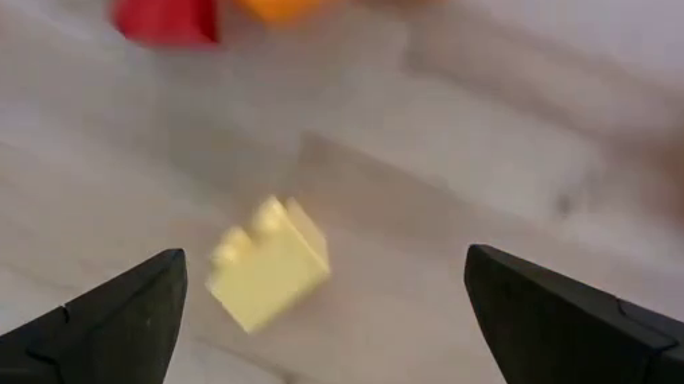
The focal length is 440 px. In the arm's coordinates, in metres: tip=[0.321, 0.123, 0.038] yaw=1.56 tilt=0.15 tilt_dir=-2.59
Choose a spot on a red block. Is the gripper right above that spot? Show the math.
Red block: at (164, 8)
Going straight down, the gripper lands at: (337, 218)
Gap right in the picture ≈ -0.046 m
Gap up in the picture ≈ 0.064 m
Picture right, in the arm's axes = (cos(yaw), sin(yaw)) = (cos(1.56), sin(1.56)) = (0.011, 1.000)
Picture up, in the arm's axes = (-sin(yaw), cos(yaw)) = (-1.000, 0.011)
Move = gap right · picture right + gap up · picture up = -0.046 · (0.011, 1.000) + 0.064 · (-1.000, 0.011) = (-0.065, -0.045) m
Goal = tip + move = (0.321, 0.123) + (-0.065, -0.045) = (0.256, 0.078) m
Length of the move = √((-0.065)² + (-0.045)²) = 0.079 m
Lined up (within 0.02 m)? 0.079 ≥ 0.02, so no
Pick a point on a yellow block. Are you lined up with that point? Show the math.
Yellow block: at (272, 266)
Going straight down, the gripper lands at: (337, 218)
Gap right in the picture ≈ -0.019 m
Gap up in the picture ≈ -0.005 m
Picture right, in the arm's axes = (cos(yaw), sin(yaw)) = (cos(1.56), sin(1.56)) = (0.011, 1.000)
Picture up, in the arm's axes = (-sin(yaw), cos(yaw)) = (-1.000, 0.011)
Move = gap right · picture right + gap up · picture up = -0.019 · (0.011, 1.000) + (-0.005) · (-1.000, 0.011) = (0.005, -0.019) m
Goal = tip + move = (0.321, 0.123) + (0.005, -0.019) = (0.326, 0.104) m
Length of the move = √(0.005² + (-0.019)²) = 0.01965 m
Lined up (within 0.02 m)? 0.01965 < 0.02, so yes
